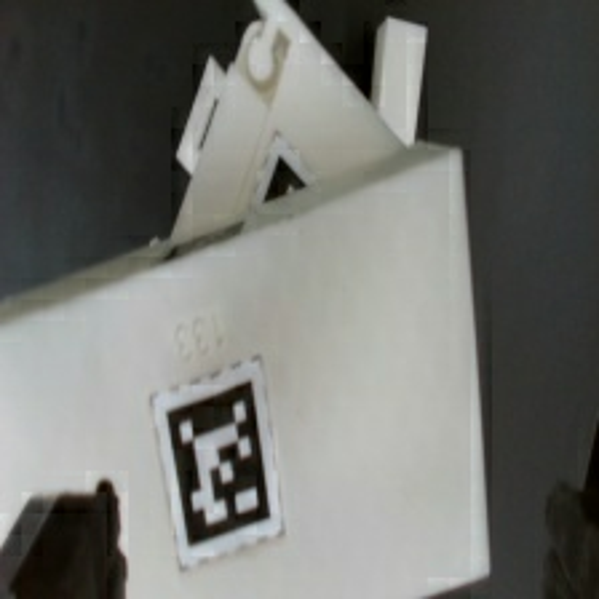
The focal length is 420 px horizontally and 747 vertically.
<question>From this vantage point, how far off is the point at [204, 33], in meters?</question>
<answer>0.240 meters</answer>
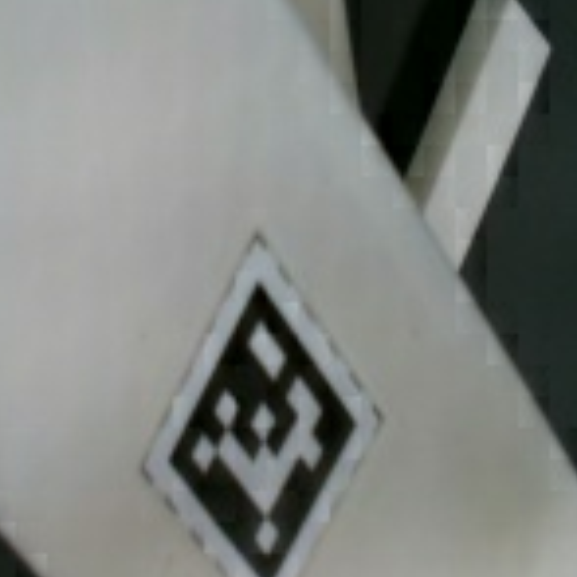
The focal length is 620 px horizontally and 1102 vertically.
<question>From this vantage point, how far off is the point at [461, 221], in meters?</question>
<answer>0.243 meters</answer>
